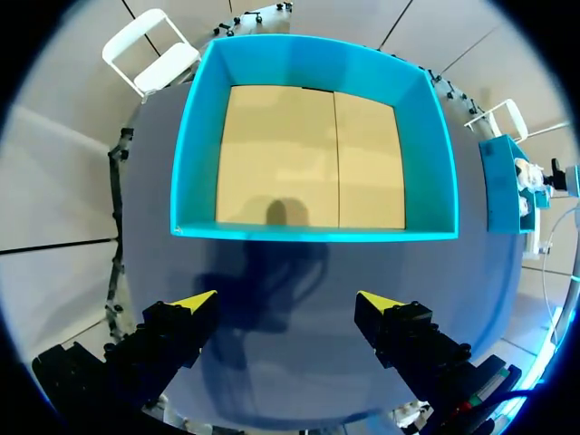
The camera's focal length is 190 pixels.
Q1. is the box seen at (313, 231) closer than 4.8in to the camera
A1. no

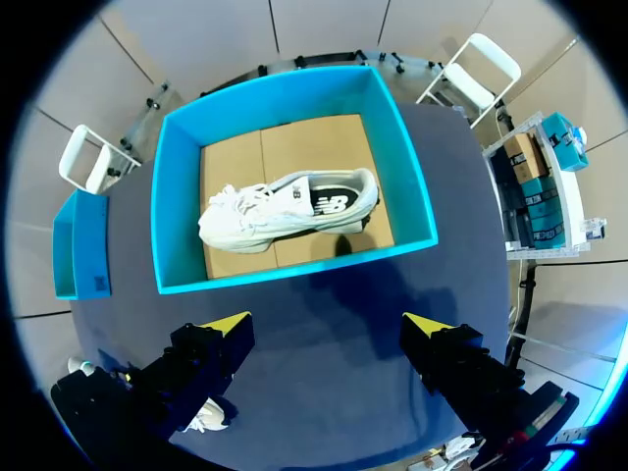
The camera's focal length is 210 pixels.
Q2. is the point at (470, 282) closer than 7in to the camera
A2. no

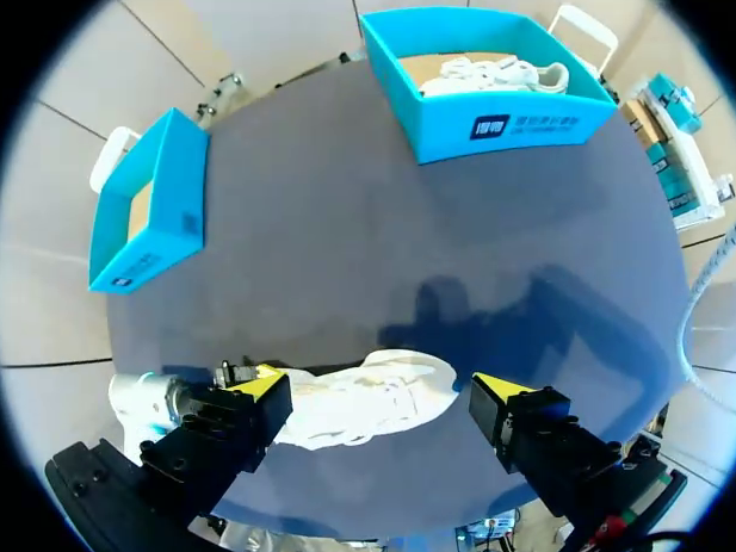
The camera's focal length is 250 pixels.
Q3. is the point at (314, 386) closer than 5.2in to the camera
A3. no

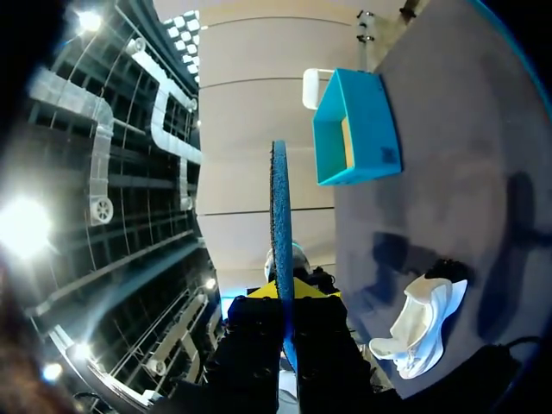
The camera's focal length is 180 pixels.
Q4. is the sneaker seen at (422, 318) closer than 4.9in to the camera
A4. no

